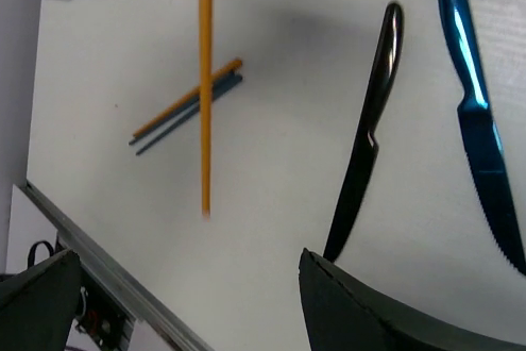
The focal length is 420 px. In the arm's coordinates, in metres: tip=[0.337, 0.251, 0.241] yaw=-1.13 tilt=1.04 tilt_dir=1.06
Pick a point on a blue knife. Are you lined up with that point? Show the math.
Blue knife: pixel (477, 124)
Going straight down, the gripper lands at: (410, 212)
Offset right in the picture ≈ 0.040 m
Offset up in the picture ≈ 0.062 m
Picture right, in the arm's axes = (cos(yaw), sin(yaw)) = (cos(-1.13), sin(-1.13)) = (0.427, -0.904)
Picture up, in the arm's axes = (-sin(yaw), cos(yaw)) = (0.904, 0.427)
Move = offset right × picture right + offset up × picture up = 0.040 × (0.427, -0.904) + 0.062 × (0.904, 0.427) = (0.073, -0.010) m
New position = tip + move = (0.337, 0.251) + (0.073, -0.010) = (0.410, 0.241) m
Distance to move = √(0.073² + (-0.010)²) = 0.074 m
Lined up (within 0.02 m)? 0.074 ≥ 0.02, so no
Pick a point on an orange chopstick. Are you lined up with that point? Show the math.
Orange chopstick: pixel (236, 64)
Going straight down, the gripper lands at: (410, 212)
Offset right in the picture ≈ -0.166 m
Offset up in the picture ≈ 0.131 m
Picture right, in the arm's axes = (cos(yaw), sin(yaw)) = (cos(-1.13), sin(-1.13)) = (0.427, -0.904)
Picture up, in the arm's axes = (-sin(yaw), cos(yaw)) = (0.904, 0.427)
Move = offset right × picture right + offset up × picture up = -0.166 × (0.427, -0.904) + 0.131 × (0.904, 0.427) = (0.048, 0.206) m
New position = tip + move = (0.337, 0.251) + (0.048, 0.206) = (0.385, 0.457) m
Distance to move = √(0.048² + 0.206²) = 0.212 m
Lined up (within 0.02 m)? 0.212 ≥ 0.02, so no
